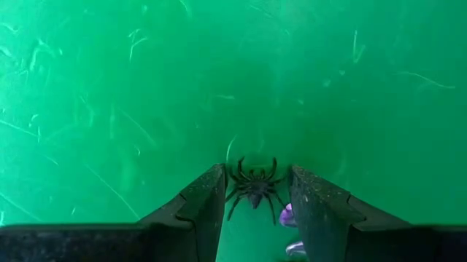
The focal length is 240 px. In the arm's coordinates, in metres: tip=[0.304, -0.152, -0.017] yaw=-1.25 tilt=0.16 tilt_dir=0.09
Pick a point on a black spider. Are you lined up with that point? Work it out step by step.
Black spider: pixel (254, 187)
Going straight down, the gripper lands at: (257, 174)
Offset right in the picture ~ -0.002 m
Offset up in the picture ~ -0.003 m
Picture right, in the arm's axes = (cos(yaw), sin(yaw)) = (cos(-1.25), sin(-1.25)) = (0.315, -0.949)
Picture up, in the arm's axes = (-sin(yaw), cos(yaw)) = (0.949, 0.315)
Move = offset right * picture right + offset up * picture up = -0.002 * (0.315, -0.949) + (-0.003) * (0.949, 0.315) = (-0.003, 0.001) m
Target = tip + move = (0.304, -0.152) + (-0.003, 0.001) = (0.301, -0.151) m
Distance to move = sqrt((-0.003)**2 + 0.001**2) = 0.003 m
Lined up (within 0.02 m)? 0.003 < 0.02, so yes
